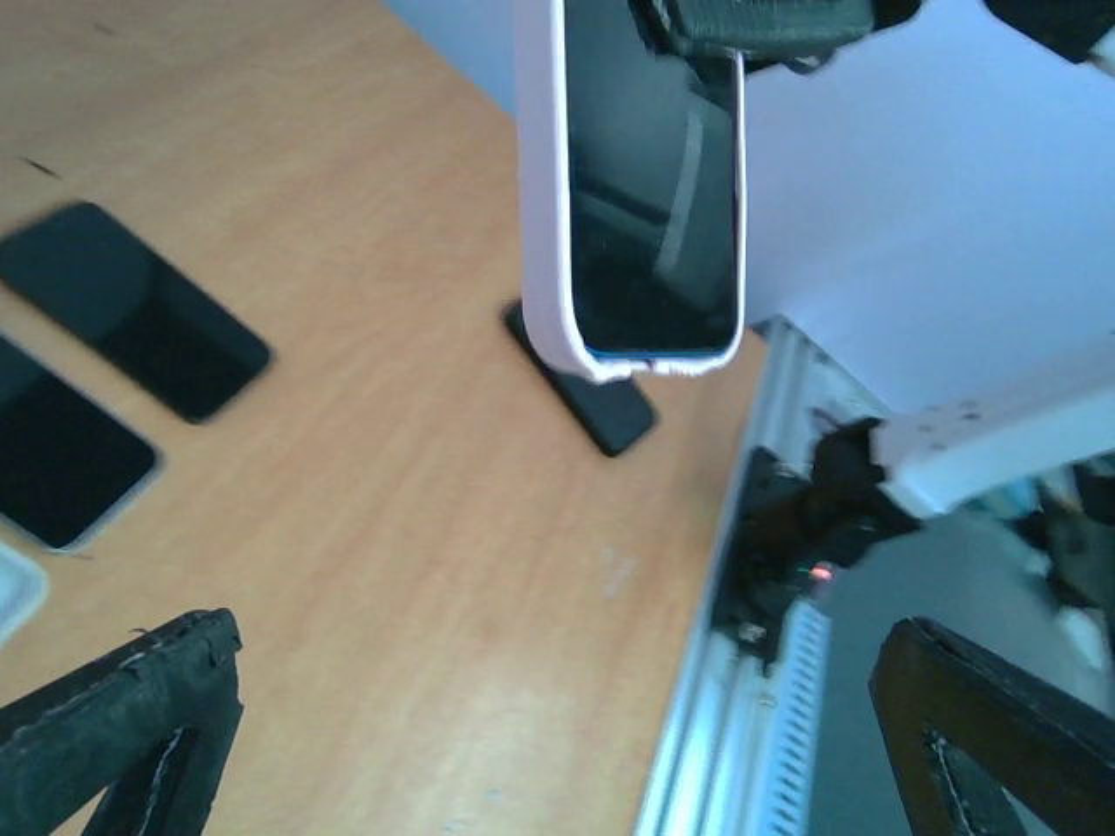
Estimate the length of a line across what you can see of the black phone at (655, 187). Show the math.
Actual size ≈ 6.5 cm
Edge pixels: (651, 50), (661, 356)
Size in pixels = √((661 − 651)² + (356 − 50)²) = 306 px
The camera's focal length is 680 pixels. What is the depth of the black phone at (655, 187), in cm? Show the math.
Depth = focal length × actual size / size in pixels = 680 × 6.5 / 306 = 14.4 cm
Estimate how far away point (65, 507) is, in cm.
32.8
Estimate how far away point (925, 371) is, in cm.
78.3
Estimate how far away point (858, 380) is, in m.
0.82
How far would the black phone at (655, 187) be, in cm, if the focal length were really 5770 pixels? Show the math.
Depth = focal length × actual size / size in pixels = 5770 × 6.5 / 306 = 122.6 cm
